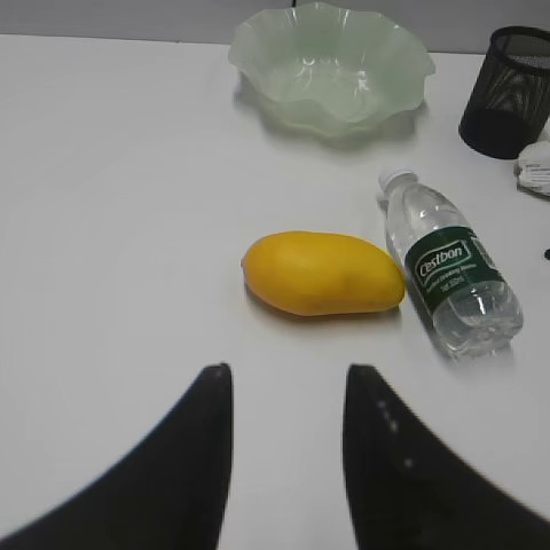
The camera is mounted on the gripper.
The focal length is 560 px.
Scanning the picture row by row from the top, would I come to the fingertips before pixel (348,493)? yes
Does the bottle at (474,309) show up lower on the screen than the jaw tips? no
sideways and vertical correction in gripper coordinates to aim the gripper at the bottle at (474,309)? 13.4 cm right; 10.3 cm down
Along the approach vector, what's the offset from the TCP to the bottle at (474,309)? 25.2 cm
